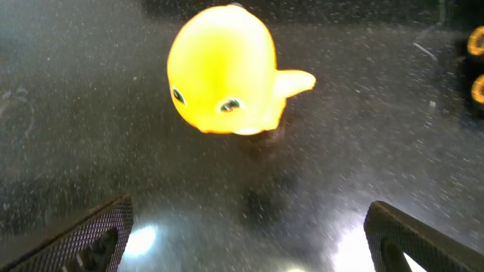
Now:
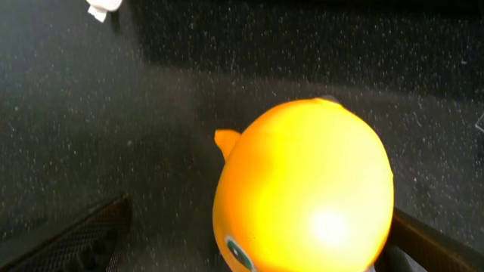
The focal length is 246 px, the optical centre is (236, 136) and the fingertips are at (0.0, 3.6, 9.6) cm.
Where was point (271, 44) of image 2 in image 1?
out of view
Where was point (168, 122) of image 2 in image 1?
[163, 59]
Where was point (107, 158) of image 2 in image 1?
[119, 91]
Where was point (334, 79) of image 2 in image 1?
[297, 14]
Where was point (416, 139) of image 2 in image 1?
[362, 58]
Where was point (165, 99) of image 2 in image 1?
[159, 41]
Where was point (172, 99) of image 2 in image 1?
[165, 41]
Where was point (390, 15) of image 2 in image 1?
out of view
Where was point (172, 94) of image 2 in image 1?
[164, 37]
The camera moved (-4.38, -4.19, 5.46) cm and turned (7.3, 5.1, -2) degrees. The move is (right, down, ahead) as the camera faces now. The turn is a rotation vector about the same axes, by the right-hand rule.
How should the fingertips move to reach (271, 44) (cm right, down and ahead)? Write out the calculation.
Same point in image 1: out of view, so can't triangulate
Depth by eye ≈ 24.0 cm
Right of the camera = (x − centre x) × depth ÷ focal length = (271 − 236) × 24.0 ÷ 246 = 3.4 cm
Down from the camera = (y − centre y) × depth ÷ focal length = (44 − 136) × 24.0 ÷ 246 = -9.0 cm
From the fingertips = (right, down, depth) − fingertips = (3.4, -9.0, 24.0) − (0.0, 3.6, 9.6) = (3.4, -12.6, 14.4) cm
If I closed now, would that point be between the fingertips? no
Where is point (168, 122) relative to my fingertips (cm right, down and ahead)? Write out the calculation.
Same point in image 1: (163, 59)
Lens distortion: small
Corrected for the turn = (163, 59) rotated by (-7.3, -5.1, 2) degrees = (143, 88)
Parallax in y = 88 − 122 = -34 px
Pixels from centre = 88 − 136 = -48 px
Depth = (focal length × move down − pixels from centre × move ahead) ÷ parallax = (246 × (-4.19) − (-48) × 5.46) ÷ (-34) = (-1030.74 − (-262.08)) ÷ (-34) = -768.66 ÷ (-34) = 22.6 cm
Right of the camera = (x − centre x) × depth ÷ focal length = (168 − 236) × 22.6 ÷ 246 = -6.2 cm
Down from the camera = (y − centre y) × depth ÷ focal length = (122 − 136) × 22.6 ÷ 246 = -1.3 cm
From the fingertips = (right, down, depth) − fingertips = (-6.2, -1.3, 22.6) − (0.0, 3.6, 9.6) = (-6.2, -4.9, 13.0) cm
If I closed now, would that point be between the fingertips? no
